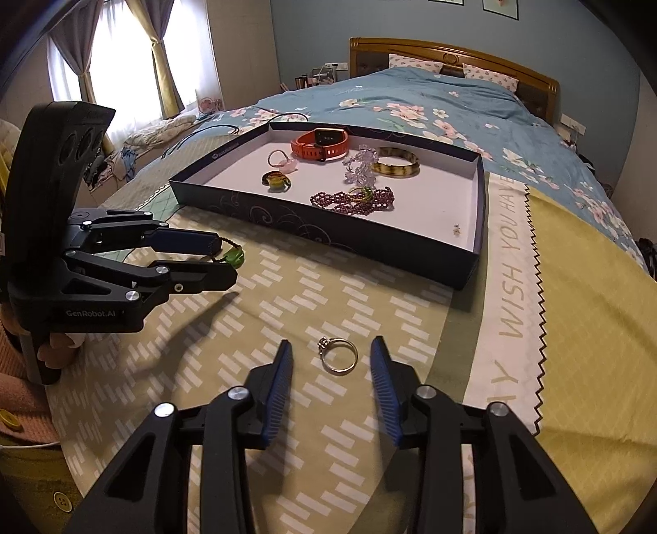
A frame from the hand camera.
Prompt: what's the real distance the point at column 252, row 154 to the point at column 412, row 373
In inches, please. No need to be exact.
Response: about 13 in

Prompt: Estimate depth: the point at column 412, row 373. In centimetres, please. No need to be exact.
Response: about 9 cm

